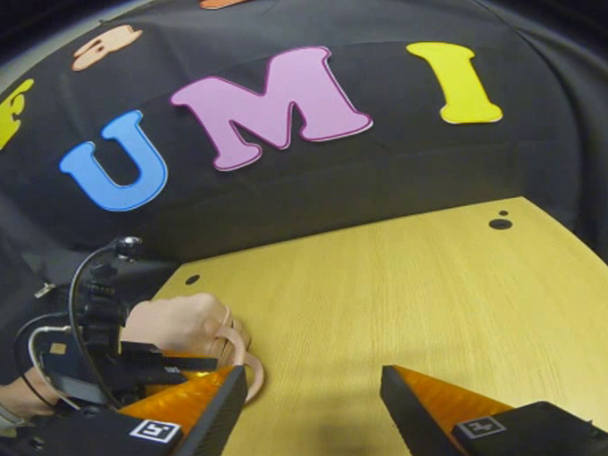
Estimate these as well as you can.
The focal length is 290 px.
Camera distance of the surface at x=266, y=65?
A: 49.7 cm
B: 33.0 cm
A
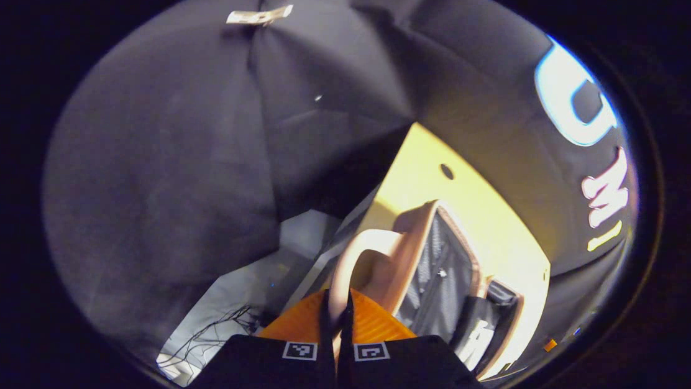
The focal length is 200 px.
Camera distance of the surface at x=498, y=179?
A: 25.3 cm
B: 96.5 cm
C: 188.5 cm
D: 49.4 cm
D
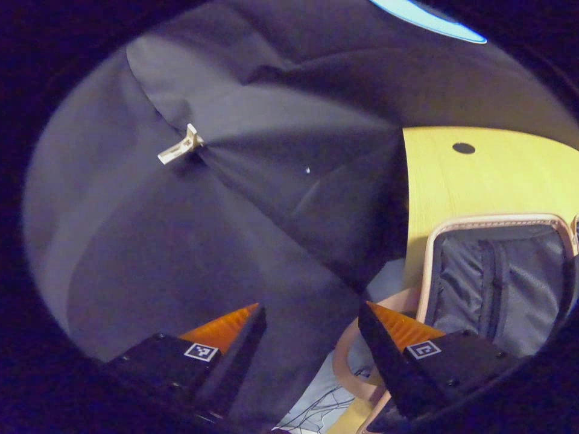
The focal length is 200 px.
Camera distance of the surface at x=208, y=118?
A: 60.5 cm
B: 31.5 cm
B
